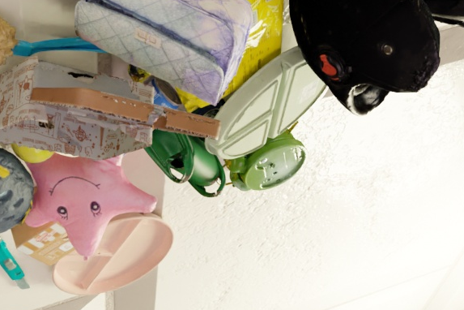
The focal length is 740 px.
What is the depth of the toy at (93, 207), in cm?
103.0
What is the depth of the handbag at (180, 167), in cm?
109.0
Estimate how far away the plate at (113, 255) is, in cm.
131.7
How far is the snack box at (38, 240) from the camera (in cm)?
113.3
